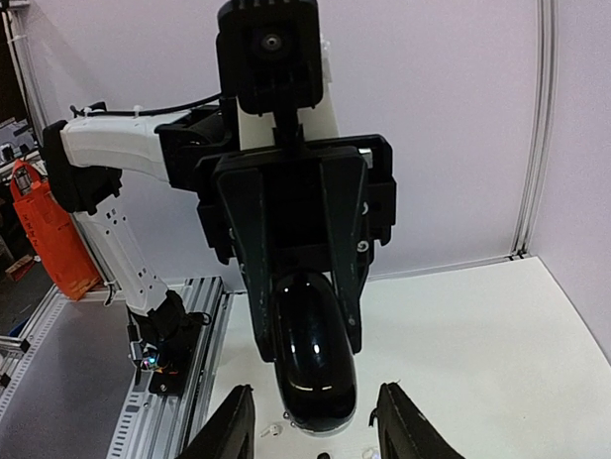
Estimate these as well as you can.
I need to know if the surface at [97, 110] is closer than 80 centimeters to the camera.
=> Yes.
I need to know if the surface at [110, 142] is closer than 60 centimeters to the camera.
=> Yes.
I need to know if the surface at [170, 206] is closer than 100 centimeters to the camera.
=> Yes.
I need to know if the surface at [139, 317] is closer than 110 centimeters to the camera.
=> Yes.
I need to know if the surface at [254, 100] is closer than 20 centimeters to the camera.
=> Yes.
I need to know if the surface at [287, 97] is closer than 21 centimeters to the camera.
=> Yes.
